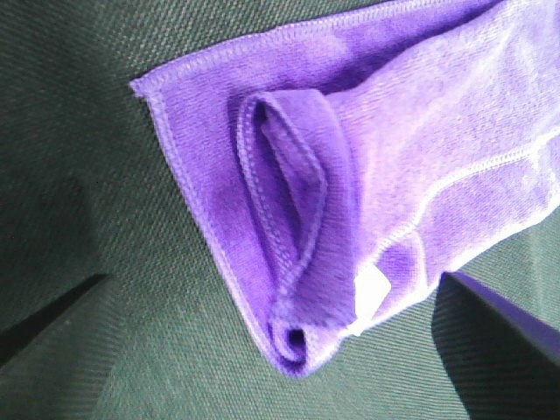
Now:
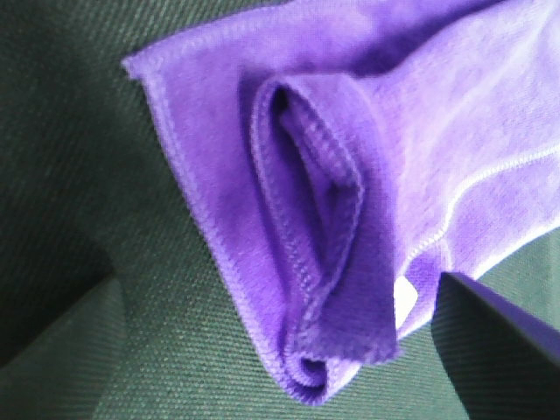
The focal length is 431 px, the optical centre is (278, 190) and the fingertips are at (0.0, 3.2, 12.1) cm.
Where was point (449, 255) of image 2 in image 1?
[422, 247]
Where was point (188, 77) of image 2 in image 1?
[185, 94]
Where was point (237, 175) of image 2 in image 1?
[228, 175]
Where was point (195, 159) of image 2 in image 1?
[191, 162]
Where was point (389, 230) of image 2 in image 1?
[349, 217]
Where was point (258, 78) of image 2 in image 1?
[244, 93]
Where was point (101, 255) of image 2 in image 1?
[112, 244]
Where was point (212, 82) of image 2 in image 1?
[205, 98]
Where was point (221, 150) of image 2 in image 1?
[214, 154]
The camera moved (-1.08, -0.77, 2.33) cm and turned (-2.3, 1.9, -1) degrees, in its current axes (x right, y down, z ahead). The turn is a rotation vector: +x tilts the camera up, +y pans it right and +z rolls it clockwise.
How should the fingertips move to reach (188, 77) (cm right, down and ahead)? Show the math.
Same point in image 1: (185, 94)
Lens distortion: small
Corrected for the turn = (185, 94) rotated by (2.3, -1.9, 1) degrees = (171, 73)
Shift in x = 171 − 188 = -17 px
Pixels from centre = 171 − 278 = -107 px
Depth = (focal length × move right − pixels from centre × move ahead) ÷ shift = (431 × (-1.08) − (-107) × 2.33) ÷ (-17) = (-465.48 − (-249.31)) ÷ (-17) = -216.17 ÷ (-17) = 12.7 cm
Right of the camera = (x − centre x) × depth ÷ focal length = (188 − 278) × 12.7 ÷ 431 = -2.7 cm
Down from the camera = (y − centre y) × depth ÷ focal length = (77 − 190) × 12.7 ÷ 431 = -3.3 cm
Offset = (right, down, depth) − fingertips = (-2.7, -3.3, 12.7) − (0.0, 3.2, 12.1) = (-2.7, -6.5, 0.6) cm
Between the fingers? no
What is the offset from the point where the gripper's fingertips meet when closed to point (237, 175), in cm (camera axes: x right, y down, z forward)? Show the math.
Same point in image 1: (228, 175)
Lens distortion: small
Corrected for the turn = (228, 175) rotated by (2.3, -1.9, 1) degrees = (214, 157)
Shift in x = 214 − 237 = -23 px
Pixels from centre = 214 − 278 = -64 px
Depth = (focal length × move right − pixels from centre × move ahead) ÷ shift = (431 × (-1.08) − (-64) × 2.33) ÷ (-23) = (-465.48 − (-149.12)) ÷ (-23) = -316.36 ÷ (-23) = 13.8 cm
Right of the camera = (x − centre x) × depth ÷ focal length = (237 − 278) × 13.8 ÷ 431 = -1.3 cm
Down from the camera = (y − centre y) × depth ÷ focal length = (175 − 190) × 13.8 ÷ 431 = -0.5 cm
Offset = (right, down, depth) − fingertips = (-1.3, -0.5, 13.8) − (0.0, 3.2, 12.1) = (-1.3, -3.7, 1.7) cm
Between the fingers? no
